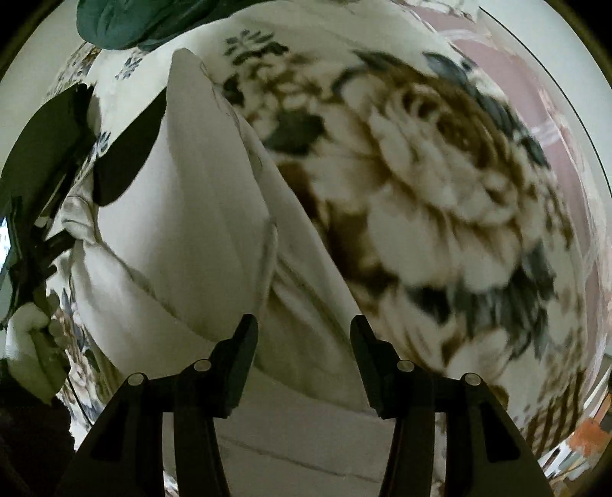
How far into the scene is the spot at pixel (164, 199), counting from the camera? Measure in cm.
15.5cm from the camera.
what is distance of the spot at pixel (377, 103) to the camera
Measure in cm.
13.6cm, roughly.
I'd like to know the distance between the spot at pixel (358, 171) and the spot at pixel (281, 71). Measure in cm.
Close to 10.4cm.
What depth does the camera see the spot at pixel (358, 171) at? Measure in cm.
14.1cm or so.
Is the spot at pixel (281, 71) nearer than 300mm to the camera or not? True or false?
true
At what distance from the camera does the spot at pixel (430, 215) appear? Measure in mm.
Approximately 136mm.
